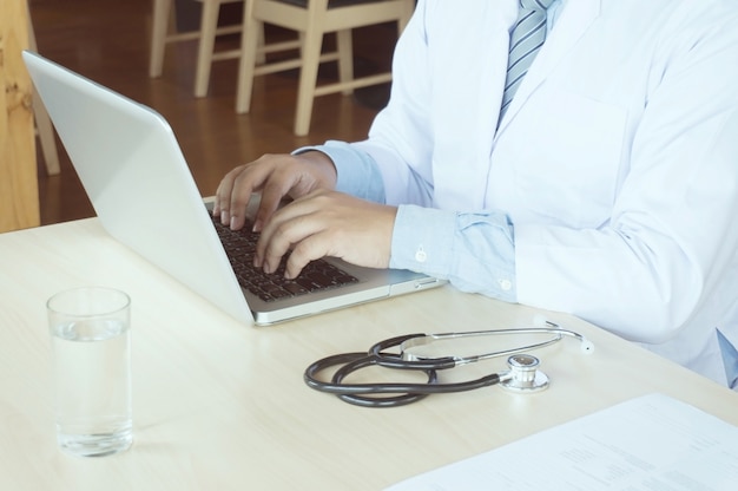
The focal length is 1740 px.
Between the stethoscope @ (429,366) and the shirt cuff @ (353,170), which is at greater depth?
shirt cuff

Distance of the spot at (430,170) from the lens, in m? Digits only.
2.29

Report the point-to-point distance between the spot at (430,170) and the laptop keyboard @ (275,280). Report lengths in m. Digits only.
0.51

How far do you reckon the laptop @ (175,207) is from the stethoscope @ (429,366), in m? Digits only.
0.30

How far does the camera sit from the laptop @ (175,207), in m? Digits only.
1.69

